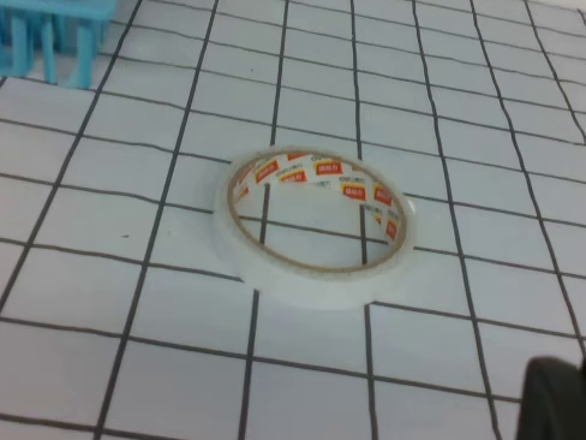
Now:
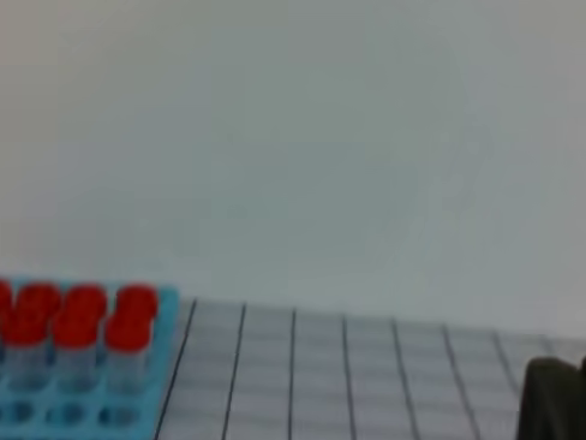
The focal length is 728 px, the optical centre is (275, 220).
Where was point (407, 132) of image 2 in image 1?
out of view
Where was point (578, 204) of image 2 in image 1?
out of view
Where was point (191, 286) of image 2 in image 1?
out of view
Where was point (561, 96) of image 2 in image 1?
out of view
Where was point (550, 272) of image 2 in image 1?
out of view
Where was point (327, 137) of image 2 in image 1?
out of view
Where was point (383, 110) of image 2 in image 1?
out of view
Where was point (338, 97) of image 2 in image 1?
out of view
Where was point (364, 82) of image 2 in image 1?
out of view
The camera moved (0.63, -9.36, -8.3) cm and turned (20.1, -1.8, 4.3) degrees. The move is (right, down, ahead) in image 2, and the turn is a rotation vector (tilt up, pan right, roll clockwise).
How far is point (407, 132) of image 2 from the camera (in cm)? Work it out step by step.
In image 1: out of view, so can't triangulate
Depth by eye: about 62.8 cm
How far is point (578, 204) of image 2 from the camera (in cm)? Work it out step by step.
In image 1: out of view, so can't triangulate
Depth by eye: about 64.9 cm
